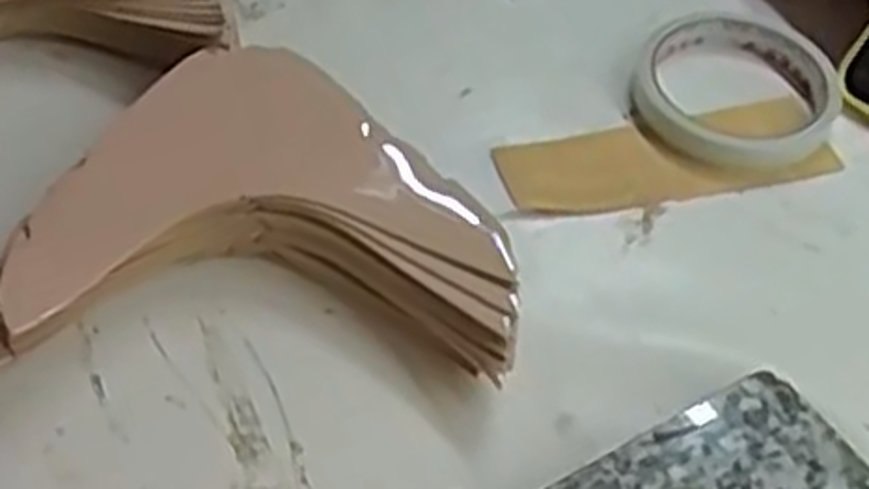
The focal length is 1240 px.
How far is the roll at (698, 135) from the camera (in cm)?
57.5
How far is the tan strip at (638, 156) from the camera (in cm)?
55.6
